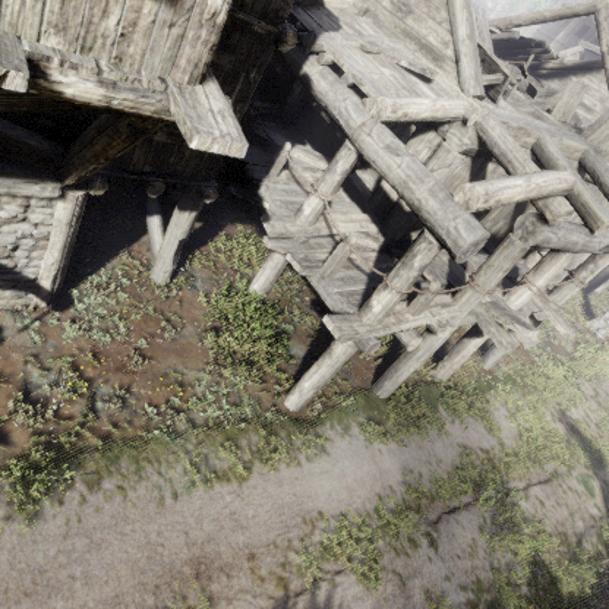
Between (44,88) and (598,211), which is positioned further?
(598,211)

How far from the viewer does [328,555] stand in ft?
25.5

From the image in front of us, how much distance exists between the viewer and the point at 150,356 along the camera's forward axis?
8.51 meters

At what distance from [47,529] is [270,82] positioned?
11572mm

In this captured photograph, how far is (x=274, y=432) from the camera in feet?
28.6

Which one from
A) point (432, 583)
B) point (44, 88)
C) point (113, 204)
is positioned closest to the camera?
point (44, 88)

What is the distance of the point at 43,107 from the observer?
3.61m

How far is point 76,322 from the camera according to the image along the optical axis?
8158 millimetres

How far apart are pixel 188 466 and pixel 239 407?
59.2 inches

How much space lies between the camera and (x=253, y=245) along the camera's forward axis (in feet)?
39.3

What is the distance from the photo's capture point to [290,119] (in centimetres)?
1196

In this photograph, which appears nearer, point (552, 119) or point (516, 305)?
point (516, 305)

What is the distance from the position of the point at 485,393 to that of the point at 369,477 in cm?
534

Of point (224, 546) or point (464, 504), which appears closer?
point (224, 546)

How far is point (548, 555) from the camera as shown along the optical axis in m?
10.3

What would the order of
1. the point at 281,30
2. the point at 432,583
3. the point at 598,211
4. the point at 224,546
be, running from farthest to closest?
the point at 598,211 → the point at 432,583 → the point at 224,546 → the point at 281,30

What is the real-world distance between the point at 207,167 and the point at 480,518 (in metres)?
8.69

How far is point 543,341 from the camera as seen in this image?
17.2m

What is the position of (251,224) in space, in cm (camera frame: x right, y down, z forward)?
(-147, -219, 1245)

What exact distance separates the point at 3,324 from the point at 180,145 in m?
4.18

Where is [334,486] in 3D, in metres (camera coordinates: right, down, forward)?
(0.50, 3.18, 8.55)

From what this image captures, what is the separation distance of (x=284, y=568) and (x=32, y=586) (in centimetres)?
340

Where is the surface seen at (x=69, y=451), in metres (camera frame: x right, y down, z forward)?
(-3.50, 2.16, 6.91)
